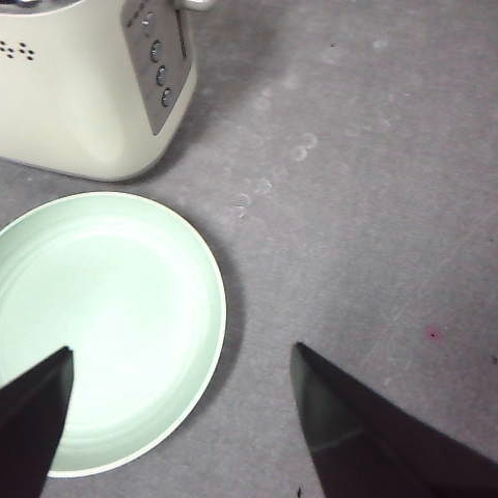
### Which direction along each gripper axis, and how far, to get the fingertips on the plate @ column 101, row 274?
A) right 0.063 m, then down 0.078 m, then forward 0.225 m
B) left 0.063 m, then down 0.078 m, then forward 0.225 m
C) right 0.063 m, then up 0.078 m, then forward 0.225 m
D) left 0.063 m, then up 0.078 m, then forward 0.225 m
B

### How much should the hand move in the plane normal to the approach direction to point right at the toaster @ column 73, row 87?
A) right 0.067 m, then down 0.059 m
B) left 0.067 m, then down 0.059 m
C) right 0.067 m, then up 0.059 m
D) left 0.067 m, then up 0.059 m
D

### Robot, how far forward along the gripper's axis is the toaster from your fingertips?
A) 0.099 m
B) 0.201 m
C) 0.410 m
B

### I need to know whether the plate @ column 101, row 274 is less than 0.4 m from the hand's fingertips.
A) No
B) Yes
B

